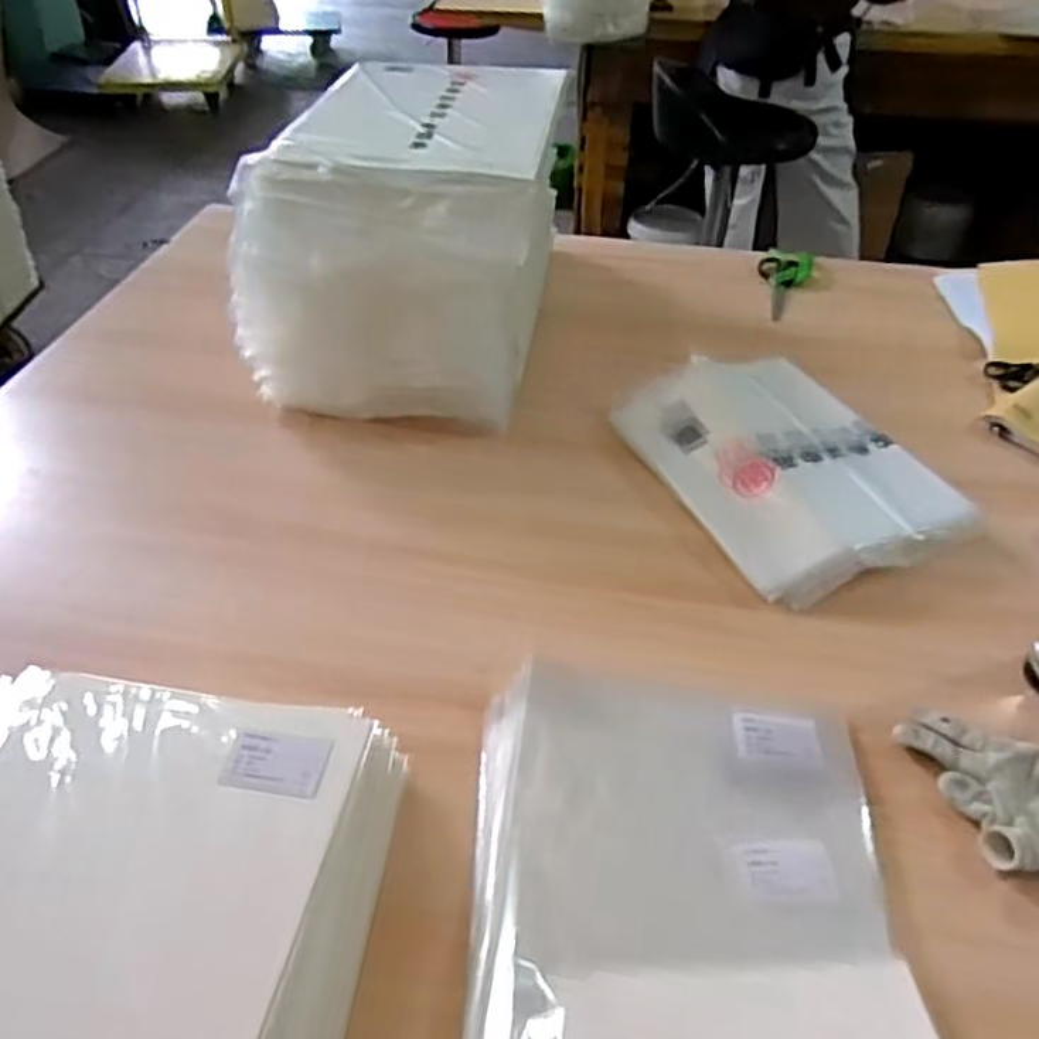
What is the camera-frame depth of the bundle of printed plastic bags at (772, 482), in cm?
85.8
